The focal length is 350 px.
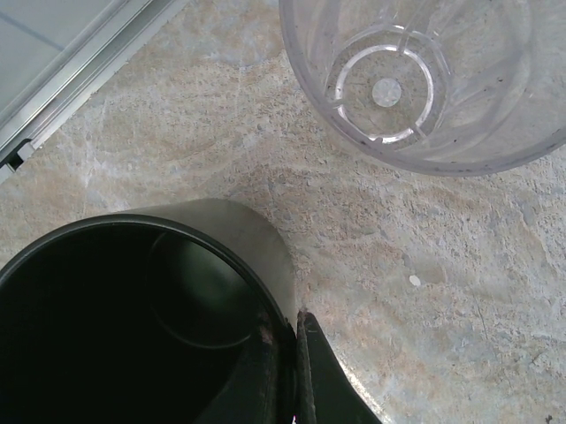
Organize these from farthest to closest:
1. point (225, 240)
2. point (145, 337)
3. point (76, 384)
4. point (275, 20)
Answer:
point (275, 20) > point (145, 337) > point (76, 384) > point (225, 240)

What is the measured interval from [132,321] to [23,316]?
5.1 centimetres

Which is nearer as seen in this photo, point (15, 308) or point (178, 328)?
point (15, 308)

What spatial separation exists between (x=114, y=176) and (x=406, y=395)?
18.8 cm

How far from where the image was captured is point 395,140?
0.551ft

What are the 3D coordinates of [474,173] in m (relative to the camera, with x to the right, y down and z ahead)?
(0.045, -0.009, 0.081)

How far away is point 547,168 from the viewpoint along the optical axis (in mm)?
163

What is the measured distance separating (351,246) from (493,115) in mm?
92

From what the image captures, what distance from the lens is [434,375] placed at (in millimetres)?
174

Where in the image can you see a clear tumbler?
[424,79]

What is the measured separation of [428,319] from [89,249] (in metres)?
0.155

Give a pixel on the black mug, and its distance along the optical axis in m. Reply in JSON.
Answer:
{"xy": [132, 328], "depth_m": 0.144}

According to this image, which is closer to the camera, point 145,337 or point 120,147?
point 145,337

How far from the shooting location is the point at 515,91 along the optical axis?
161 mm

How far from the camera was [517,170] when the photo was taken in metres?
0.165

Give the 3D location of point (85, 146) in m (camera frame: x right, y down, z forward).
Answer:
(-0.103, -0.035, 0.180)

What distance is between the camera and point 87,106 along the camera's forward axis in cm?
17.9

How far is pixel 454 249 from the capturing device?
0.555 feet

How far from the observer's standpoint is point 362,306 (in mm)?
175
